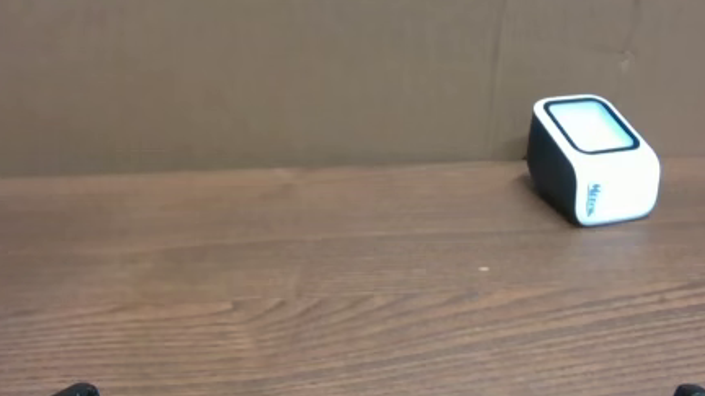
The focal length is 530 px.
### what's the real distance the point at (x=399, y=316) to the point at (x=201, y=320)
144 millimeters.

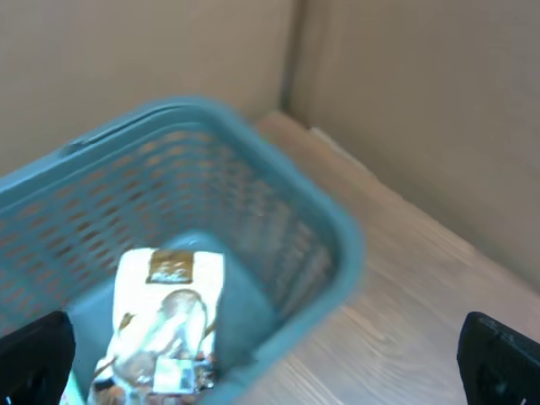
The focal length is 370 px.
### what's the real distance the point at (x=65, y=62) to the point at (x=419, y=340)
635 millimeters.

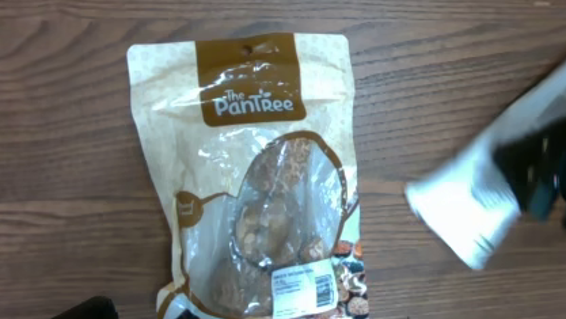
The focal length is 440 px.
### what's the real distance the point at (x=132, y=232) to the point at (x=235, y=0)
183 millimeters.

